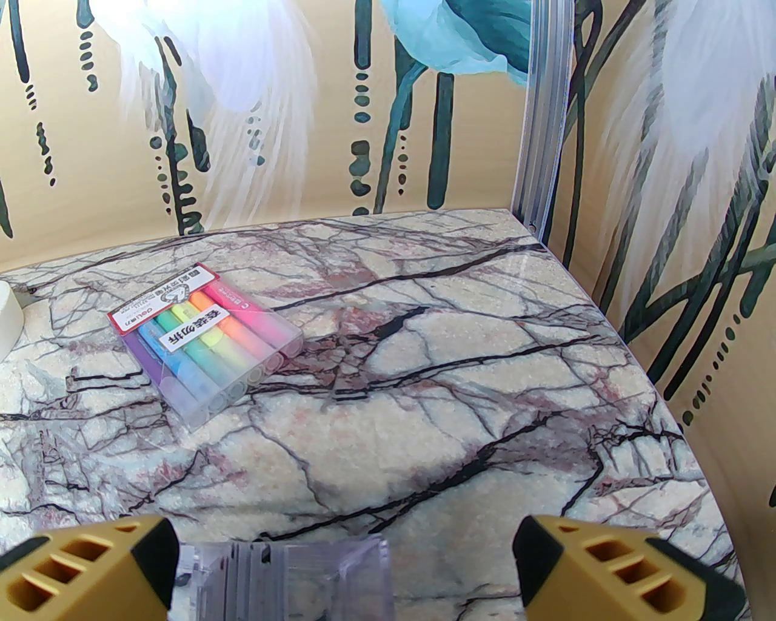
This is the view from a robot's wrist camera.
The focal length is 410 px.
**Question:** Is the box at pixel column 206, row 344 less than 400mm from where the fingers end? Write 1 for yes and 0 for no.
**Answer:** 1

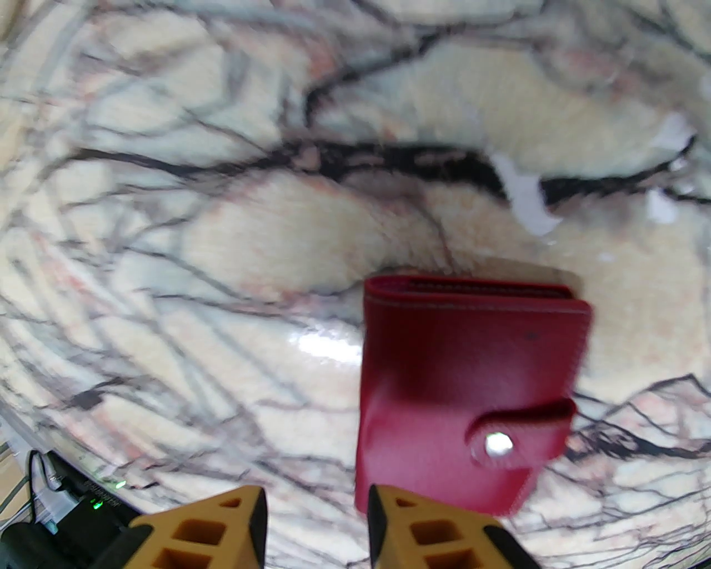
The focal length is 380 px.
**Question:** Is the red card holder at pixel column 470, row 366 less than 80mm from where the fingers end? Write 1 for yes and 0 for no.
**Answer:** 1

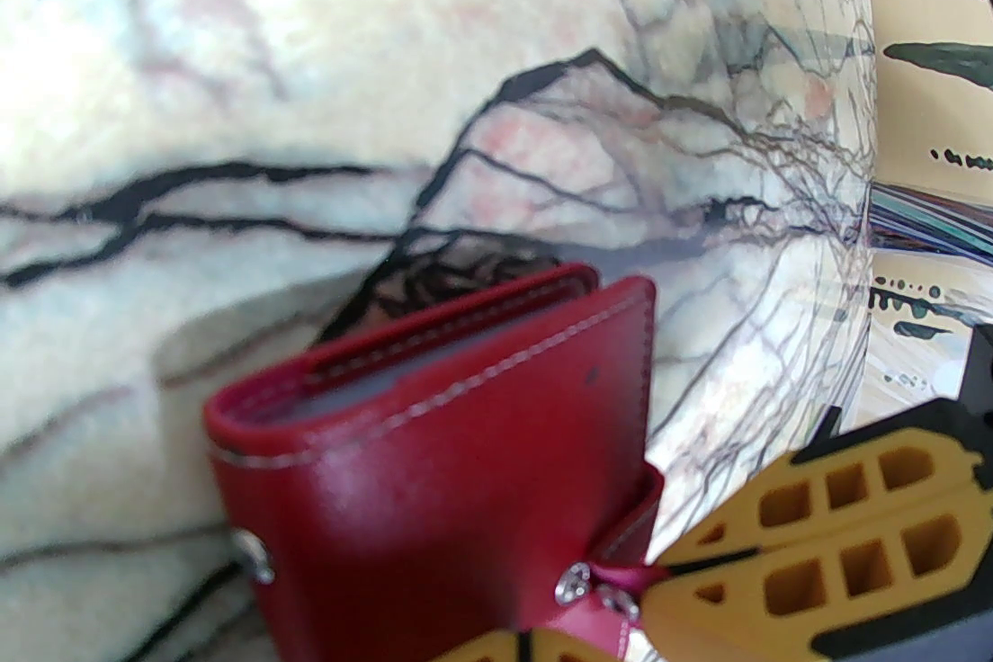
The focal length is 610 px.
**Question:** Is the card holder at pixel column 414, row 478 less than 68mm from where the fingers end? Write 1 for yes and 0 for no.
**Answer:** 1

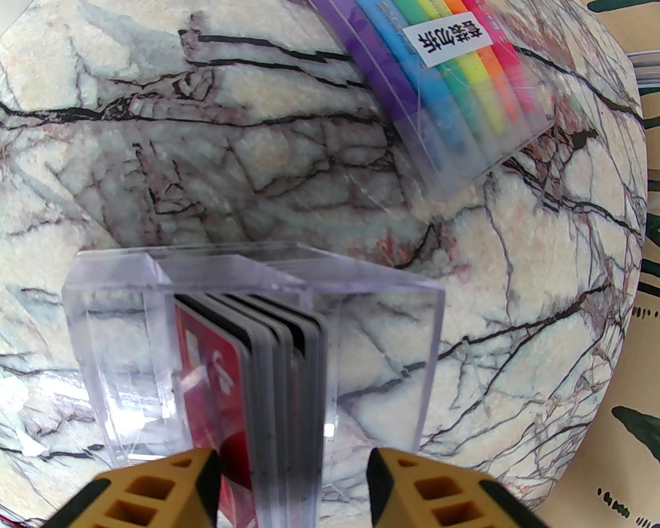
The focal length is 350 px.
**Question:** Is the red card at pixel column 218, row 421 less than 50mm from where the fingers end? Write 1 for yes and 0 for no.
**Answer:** 1

